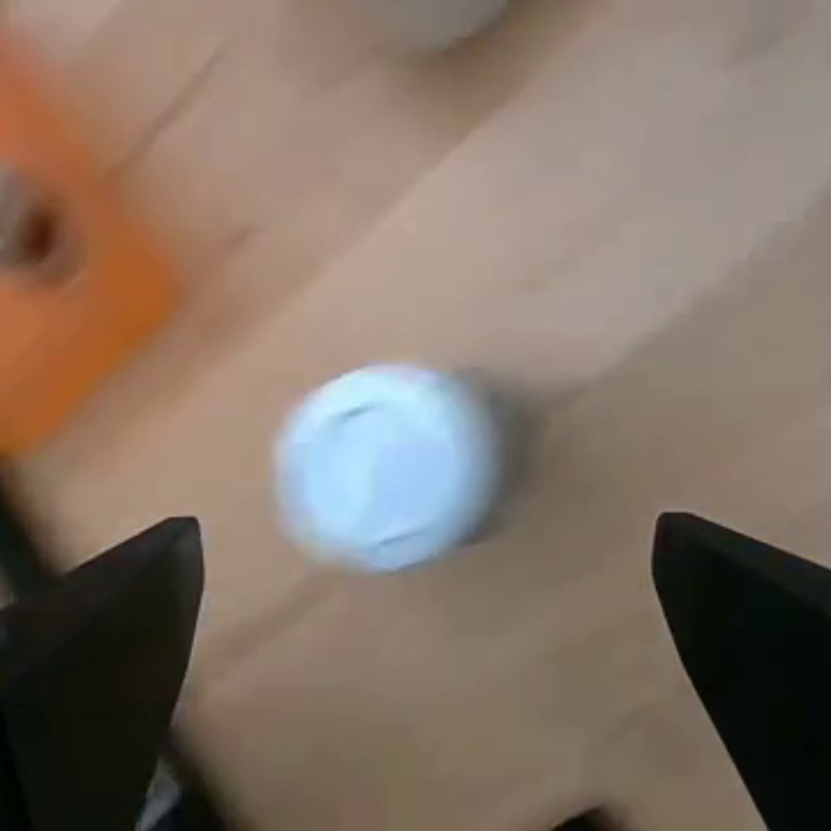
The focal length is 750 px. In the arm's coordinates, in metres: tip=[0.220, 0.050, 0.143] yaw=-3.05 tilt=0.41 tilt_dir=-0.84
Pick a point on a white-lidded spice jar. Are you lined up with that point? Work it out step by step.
White-lidded spice jar: at (386, 465)
Going straight down, the gripper lands at: (456, 509)
Error right in the image ≈ -0.015 m
Error up in the image ≈ 0.009 m
Image right, in the arm's axes = (cos(yaw), sin(yaw)) = (cos(-3.05), sin(-3.05)) = (-0.996, -0.091)
Image up, in the arm's axes = (-sin(yaw), cos(yaw)) = (0.091, -0.996)
Move = error right × image right + error up × image up = -0.015 × (-0.996, -0.091) + 0.009 × (0.091, -0.996) = (0.016, -0.008) m
New position = tip + move = (0.220, 0.050) + (0.016, -0.008) = (0.236, 0.042) m
Distance to move = √(0.016² + (-0.008)²) = 0.018 m
Lined up (within 0.02 m)? 0.018 < 0.02, so yes
